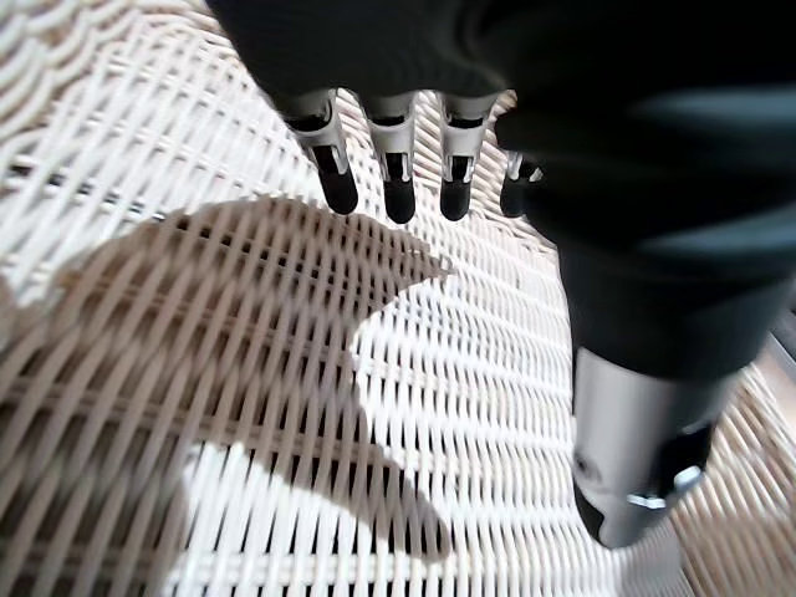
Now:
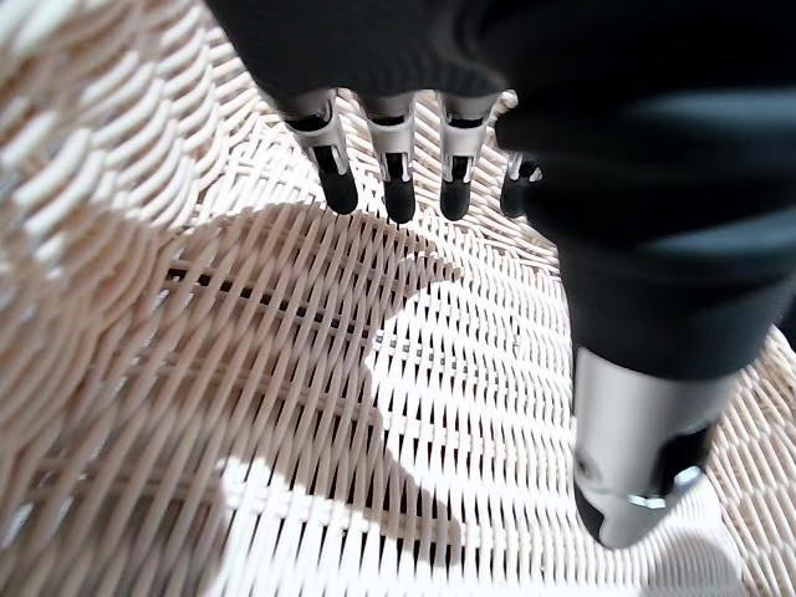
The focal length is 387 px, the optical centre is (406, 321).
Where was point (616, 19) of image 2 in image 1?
on the gripper
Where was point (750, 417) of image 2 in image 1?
hidden
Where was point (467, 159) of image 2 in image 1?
on the gripper
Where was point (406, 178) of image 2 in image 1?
on the gripper
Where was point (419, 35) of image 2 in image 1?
on the gripper
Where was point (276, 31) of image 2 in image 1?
on the gripper
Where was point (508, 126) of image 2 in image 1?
on the gripper
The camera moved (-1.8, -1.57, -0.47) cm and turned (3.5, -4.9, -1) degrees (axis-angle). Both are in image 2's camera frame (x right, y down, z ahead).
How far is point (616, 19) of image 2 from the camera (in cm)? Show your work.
Match in image 1: it moves with the camera, so can't triangulate
Depth by eye: about 4.2 cm
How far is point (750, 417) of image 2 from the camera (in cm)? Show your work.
Match in image 1: hidden, so can't triangulate
Depth by eye: about 22.6 cm
